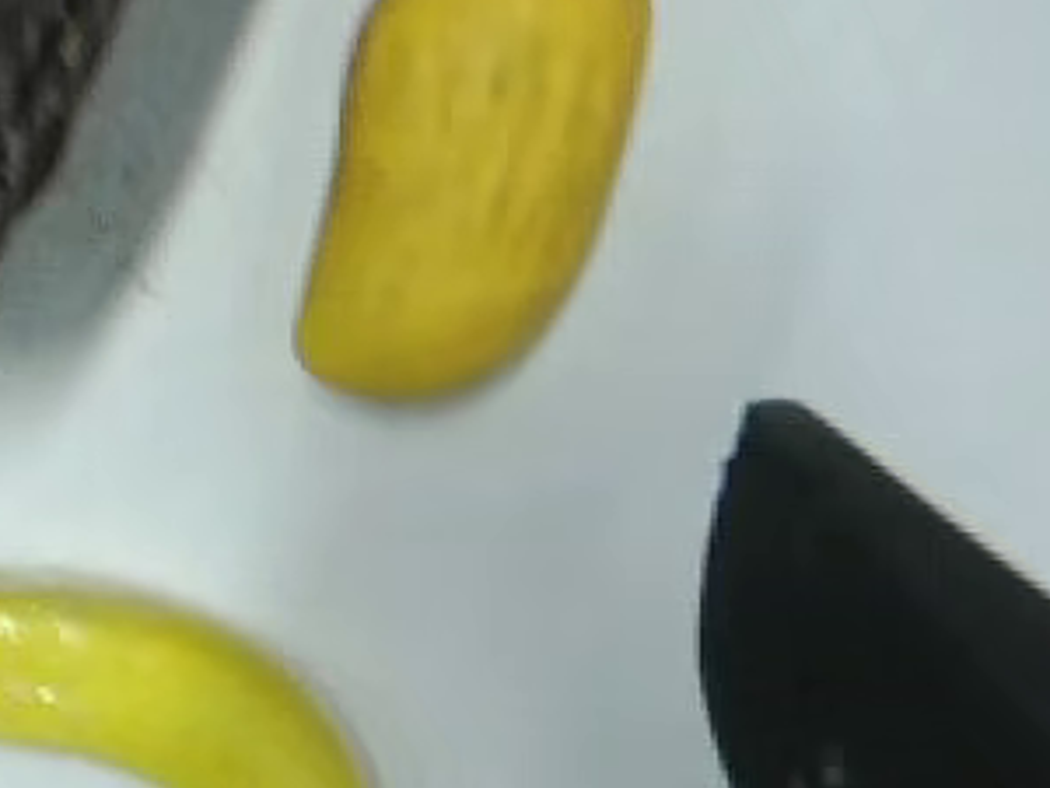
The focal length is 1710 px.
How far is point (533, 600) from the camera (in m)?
0.379
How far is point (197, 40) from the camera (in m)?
0.374
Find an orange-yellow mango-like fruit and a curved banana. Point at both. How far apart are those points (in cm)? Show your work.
Orange-yellow mango-like fruit: at (477, 141), depth ≈ 32.8 cm
Curved banana: at (145, 716), depth ≈ 34.0 cm
Offset in the image plane ≈ 13.0 cm
Depth offset = 34.0 - 32.8 = 1.2 cm
Distance = √(offset in the image plane² + depth offset²) = √(13.0² + 1.2²) = 13.1 cm
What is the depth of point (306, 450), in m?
0.375
